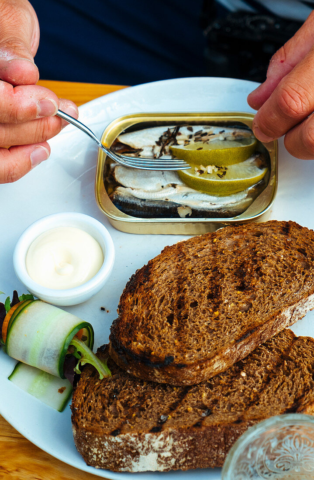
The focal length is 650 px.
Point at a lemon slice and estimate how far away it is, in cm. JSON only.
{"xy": [225, 177], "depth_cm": 39.3}
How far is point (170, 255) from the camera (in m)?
0.36
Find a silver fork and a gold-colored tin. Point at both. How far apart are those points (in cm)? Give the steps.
Silver fork: pixel (125, 158), depth ~ 40.2 cm
Gold-colored tin: pixel (180, 224), depth ~ 38.1 cm
Gap in the image plane ~ 5.3 cm
Depth gap = 40.2 - 38.1 = 2.1 cm
Straight-line distance = sqrt(gap in the image plane**2 + depth gap**2) = sqrt(5.3**2 + 2.1**2) = 5.7 cm
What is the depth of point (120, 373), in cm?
32.9
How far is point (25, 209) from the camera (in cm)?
41.0
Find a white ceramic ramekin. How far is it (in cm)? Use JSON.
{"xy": [75, 291], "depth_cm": 34.5}
